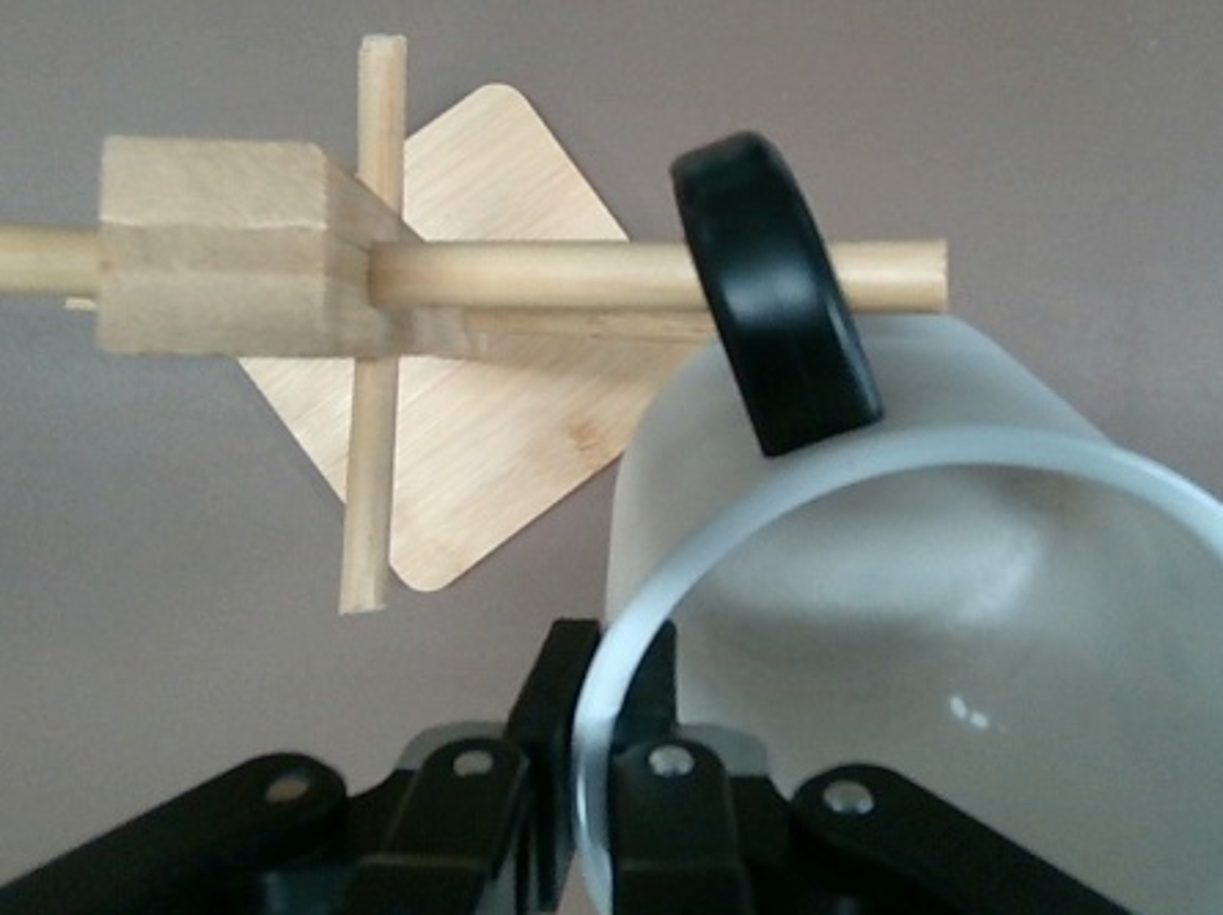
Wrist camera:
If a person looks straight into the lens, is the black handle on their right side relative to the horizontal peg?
No
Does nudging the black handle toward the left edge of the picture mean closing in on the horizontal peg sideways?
Yes
